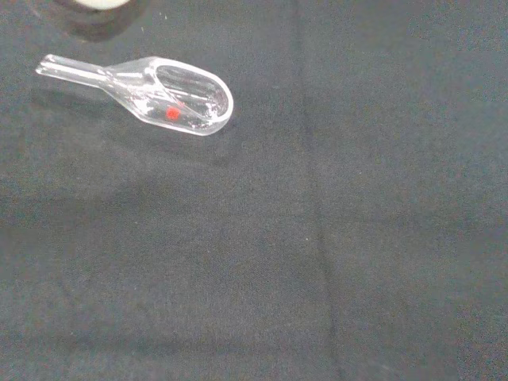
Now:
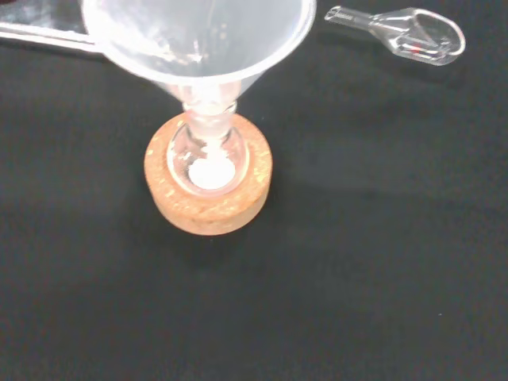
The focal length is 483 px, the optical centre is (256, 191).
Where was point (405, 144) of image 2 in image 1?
[143, 254]
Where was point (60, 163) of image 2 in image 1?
out of view
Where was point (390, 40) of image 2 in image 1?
[132, 102]
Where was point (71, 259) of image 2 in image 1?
out of view
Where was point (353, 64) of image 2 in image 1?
[78, 136]
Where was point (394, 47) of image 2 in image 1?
[139, 111]
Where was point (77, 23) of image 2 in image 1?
out of view
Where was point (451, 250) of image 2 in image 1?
out of view
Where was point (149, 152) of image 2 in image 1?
out of view
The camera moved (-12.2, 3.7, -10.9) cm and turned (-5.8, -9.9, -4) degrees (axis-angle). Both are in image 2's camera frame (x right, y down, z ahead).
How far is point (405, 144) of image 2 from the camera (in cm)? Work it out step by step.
In image 1: (143, 254)
Lens distortion: small
Without the rotation = (143, 254) rotated by (5.8, 9.9, 4) degrees = (227, 199)
Parallax in x = 227 − 405 = -178 px
Pixels from centre = 227 − 256 = -29 px
Depth = (focal length × move right − pixels from centre × move ahead) ÷ parallax = (483 × (-12.2) − (-29) × (-10.9)) ÷ (-178) = (-5892.6 − 316.1) ÷ (-178) = -6208.7 ÷ (-178) = 34.9 cm
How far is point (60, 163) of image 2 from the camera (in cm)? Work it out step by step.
In image 1: out of view, so can't triangulate
Estimated depth ≈ 32.7 cm
